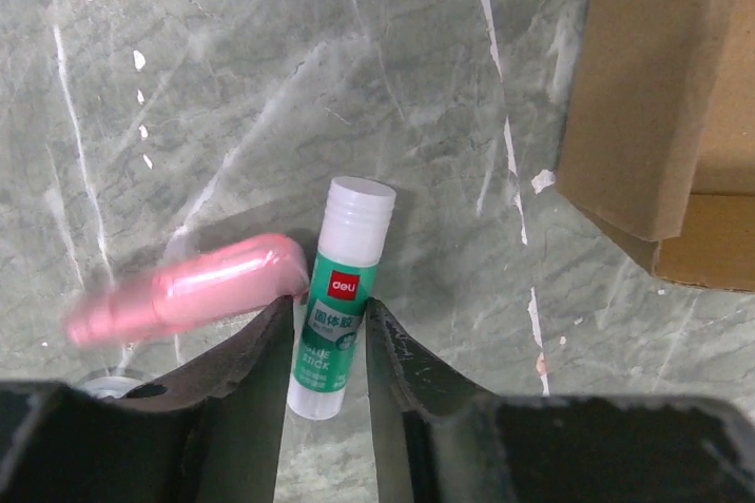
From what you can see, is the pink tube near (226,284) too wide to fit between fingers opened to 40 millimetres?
No.

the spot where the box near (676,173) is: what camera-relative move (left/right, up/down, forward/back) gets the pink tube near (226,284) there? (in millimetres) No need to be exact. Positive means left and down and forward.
-102, -25, -57

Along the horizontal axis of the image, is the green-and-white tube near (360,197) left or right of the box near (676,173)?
left

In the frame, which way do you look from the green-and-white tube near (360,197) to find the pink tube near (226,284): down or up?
down

